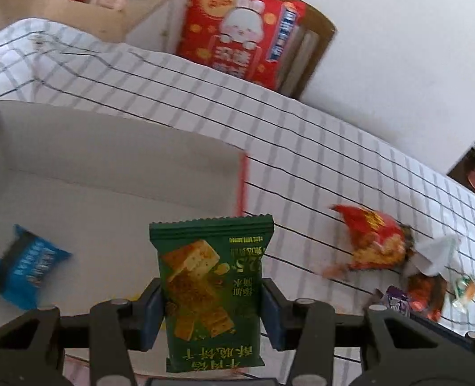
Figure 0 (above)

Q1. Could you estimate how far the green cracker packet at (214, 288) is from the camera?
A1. Roughly 13.9 cm.

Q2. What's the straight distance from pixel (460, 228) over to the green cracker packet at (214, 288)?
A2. Roughly 58.8 cm.

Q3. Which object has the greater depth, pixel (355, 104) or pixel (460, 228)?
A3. Pixel (355, 104).

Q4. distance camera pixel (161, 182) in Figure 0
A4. Roughly 35.7 cm.

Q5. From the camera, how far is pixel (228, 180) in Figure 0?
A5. Roughly 34.9 cm.

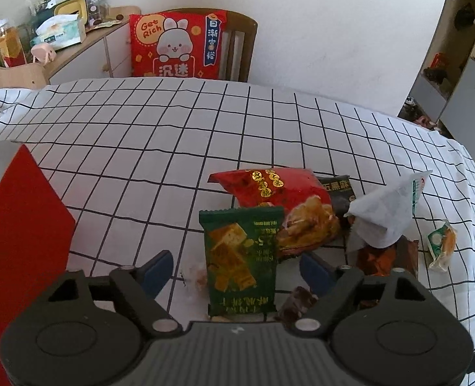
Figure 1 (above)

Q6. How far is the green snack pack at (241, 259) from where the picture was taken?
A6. Roughly 15.1 cm.

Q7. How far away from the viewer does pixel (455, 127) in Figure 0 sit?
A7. Roughly 116.9 cm.

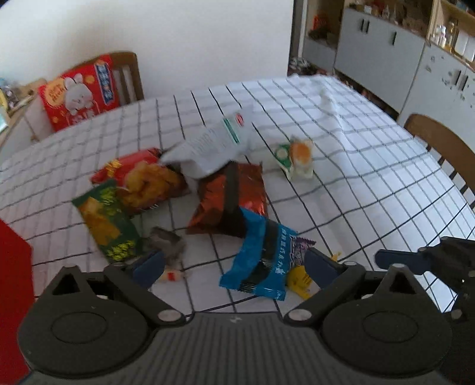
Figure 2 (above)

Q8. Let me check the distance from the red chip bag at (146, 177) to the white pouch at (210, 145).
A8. Roughly 7.6 cm.

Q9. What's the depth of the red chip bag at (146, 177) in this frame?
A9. Roughly 22.0 cm.

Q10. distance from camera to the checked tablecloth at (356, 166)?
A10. Roughly 29.8 cm.

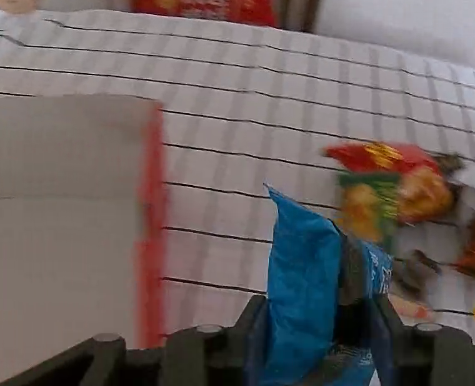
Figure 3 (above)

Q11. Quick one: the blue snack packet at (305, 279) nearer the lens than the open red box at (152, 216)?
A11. Yes.

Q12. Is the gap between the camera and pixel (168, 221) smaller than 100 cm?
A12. Yes.

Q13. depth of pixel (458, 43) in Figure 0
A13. Roughly 91.3 cm.

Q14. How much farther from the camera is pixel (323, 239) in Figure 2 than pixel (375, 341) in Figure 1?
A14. 18.3 cm.

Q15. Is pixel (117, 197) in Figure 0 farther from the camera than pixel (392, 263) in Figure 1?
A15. Yes.

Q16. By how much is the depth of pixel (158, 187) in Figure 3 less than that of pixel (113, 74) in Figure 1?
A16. 32.3 cm.

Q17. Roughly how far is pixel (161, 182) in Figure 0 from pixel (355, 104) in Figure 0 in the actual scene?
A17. Roughly 106.9 cm.

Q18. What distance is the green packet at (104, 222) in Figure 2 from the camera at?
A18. Roughly 19.0 cm.

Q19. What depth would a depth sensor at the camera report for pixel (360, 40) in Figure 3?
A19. Roughly 122.9 cm.

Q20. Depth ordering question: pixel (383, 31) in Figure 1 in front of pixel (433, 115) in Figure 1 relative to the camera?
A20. Yes.

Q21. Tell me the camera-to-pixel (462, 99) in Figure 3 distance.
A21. Roughly 52.9 cm.

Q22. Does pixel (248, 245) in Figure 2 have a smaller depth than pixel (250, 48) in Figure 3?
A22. Yes.

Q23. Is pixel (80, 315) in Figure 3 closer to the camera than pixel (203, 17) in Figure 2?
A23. Yes.

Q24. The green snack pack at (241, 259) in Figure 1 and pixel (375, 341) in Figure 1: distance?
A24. Roughly 11.0 cm.

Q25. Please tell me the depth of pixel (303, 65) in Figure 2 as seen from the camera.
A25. Roughly 224.7 cm.

